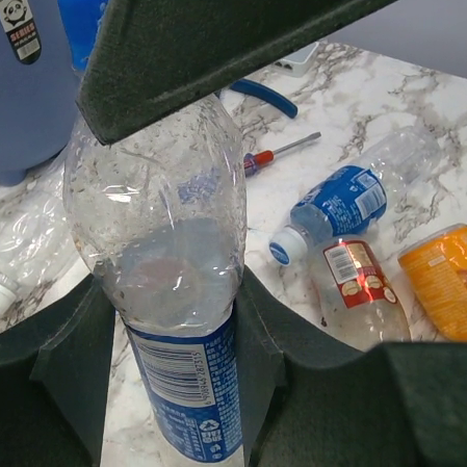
To reach the bottle @ 353,197 from the image centre, should the gripper move away from or towards the image's left edge?

away from

If air were blown at the bottle @ 353,197 from the outside inward toward the photo's middle, which way would the bottle @ 353,197 be pushed, right or left?

left

